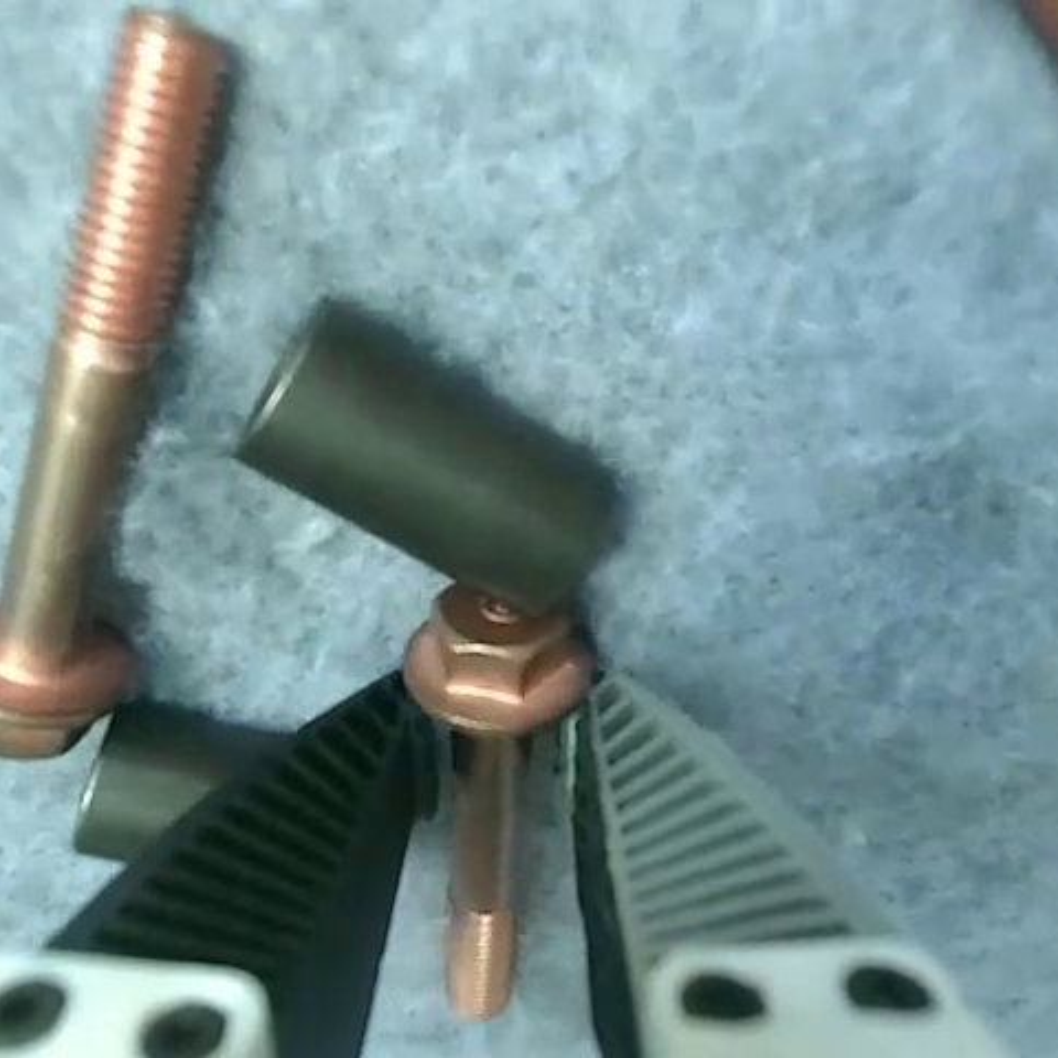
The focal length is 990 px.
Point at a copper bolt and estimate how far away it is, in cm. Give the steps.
Location: (29, 666)
Edges: (3, 755), (219, 44)
Apparent span = sqrt((219 - 3)^2 + (755 - 44)^2) = 743 px
True span: about 7.4 cm
Distance from the camera = focal length * true span / apparent span = 990 * 7.4 / 743 = 9.9 cm
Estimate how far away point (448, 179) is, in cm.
9.2
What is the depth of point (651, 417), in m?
0.103
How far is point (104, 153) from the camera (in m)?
0.084
